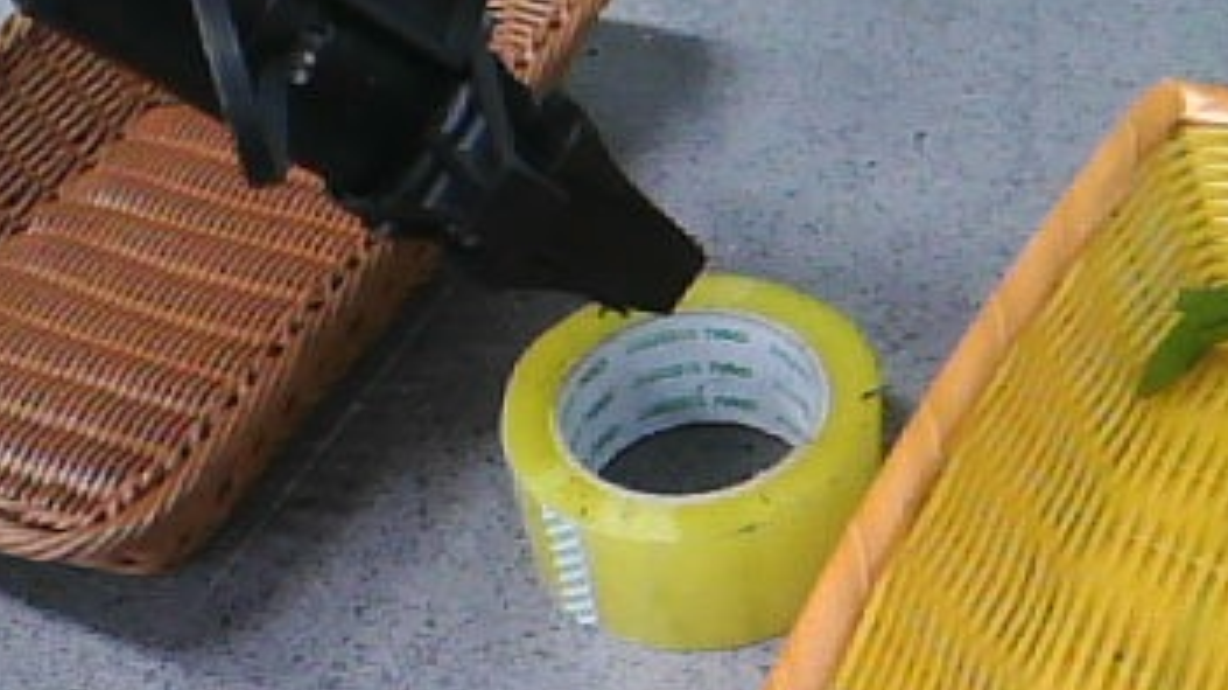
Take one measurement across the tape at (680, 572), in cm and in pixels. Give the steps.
Real span ≈ 10.5 cm
Edges: (523, 517), (880, 417)
Apparent span = √((880 - 523)² + (517 - 417)²) = 371 px
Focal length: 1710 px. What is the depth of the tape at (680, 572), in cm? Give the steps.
Depth = focal length · real span / apparent span = 1710 · 10.5 / 371 = 48.4 cm
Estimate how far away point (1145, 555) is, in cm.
47.5
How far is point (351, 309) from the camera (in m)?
0.556
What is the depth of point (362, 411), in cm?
59.7
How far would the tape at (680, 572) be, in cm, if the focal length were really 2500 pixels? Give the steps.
Depth = focal length · real span / apparent span = 2500 · 10.5 / 371 = 70.8 cm
